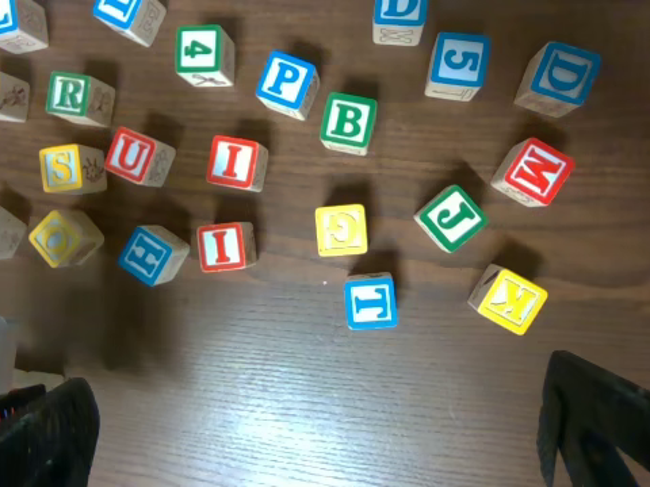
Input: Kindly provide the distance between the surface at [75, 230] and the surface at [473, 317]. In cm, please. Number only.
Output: 27.4
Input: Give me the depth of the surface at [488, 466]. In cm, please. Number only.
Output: 29.8
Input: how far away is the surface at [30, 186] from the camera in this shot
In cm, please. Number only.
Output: 32.4
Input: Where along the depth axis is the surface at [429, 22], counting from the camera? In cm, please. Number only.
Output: 28.8
